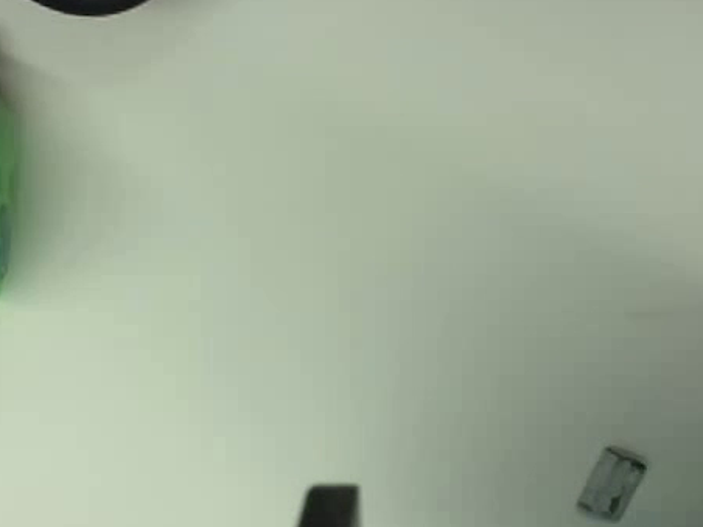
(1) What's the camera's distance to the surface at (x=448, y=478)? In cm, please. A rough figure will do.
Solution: 42
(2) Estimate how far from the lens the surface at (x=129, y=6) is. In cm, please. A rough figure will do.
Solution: 38
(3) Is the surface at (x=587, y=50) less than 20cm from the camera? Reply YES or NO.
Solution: NO.
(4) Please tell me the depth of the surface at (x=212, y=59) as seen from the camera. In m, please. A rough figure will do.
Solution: 0.40
